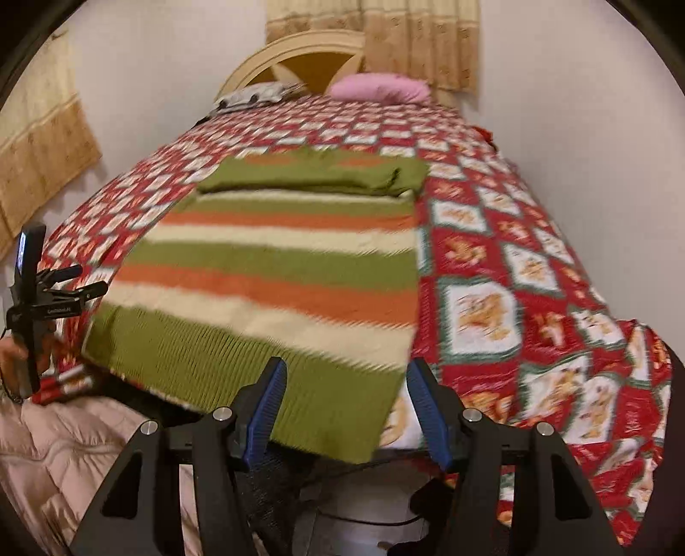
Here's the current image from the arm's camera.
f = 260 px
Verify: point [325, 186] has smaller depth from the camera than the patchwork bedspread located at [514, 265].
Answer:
No
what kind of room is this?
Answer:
It looks like a bedroom.
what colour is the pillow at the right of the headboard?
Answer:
It's pink.
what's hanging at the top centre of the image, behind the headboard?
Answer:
That's a beige patterned curtain.
